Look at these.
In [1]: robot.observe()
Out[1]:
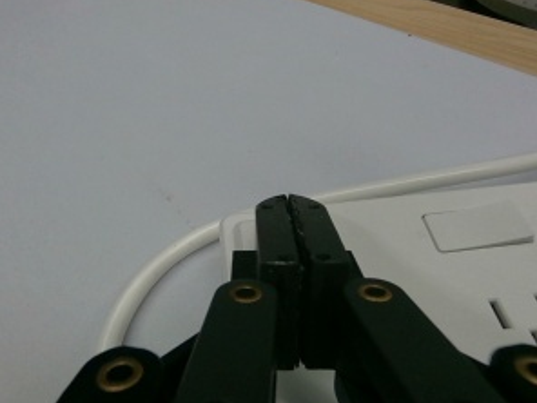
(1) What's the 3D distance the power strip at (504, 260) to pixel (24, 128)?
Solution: 20.2cm
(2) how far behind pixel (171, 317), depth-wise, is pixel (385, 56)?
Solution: 9.5cm
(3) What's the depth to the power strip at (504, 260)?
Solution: 11.3cm
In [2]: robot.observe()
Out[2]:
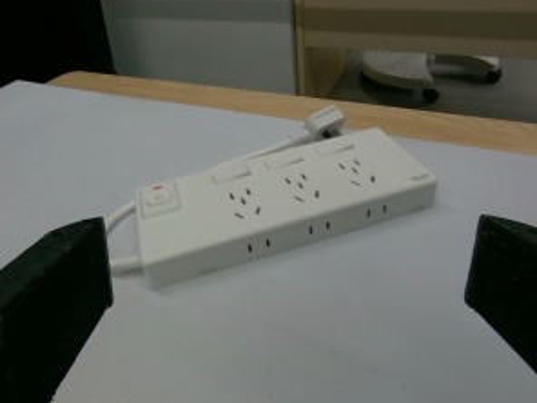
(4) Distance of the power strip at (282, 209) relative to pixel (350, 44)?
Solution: 125.3cm
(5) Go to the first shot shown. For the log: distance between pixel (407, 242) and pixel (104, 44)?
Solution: 20.8cm
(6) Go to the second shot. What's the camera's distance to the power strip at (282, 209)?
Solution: 27.1cm
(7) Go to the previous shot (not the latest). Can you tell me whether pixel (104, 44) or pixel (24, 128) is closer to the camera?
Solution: pixel (24, 128)
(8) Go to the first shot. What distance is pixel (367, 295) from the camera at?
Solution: 7.1cm
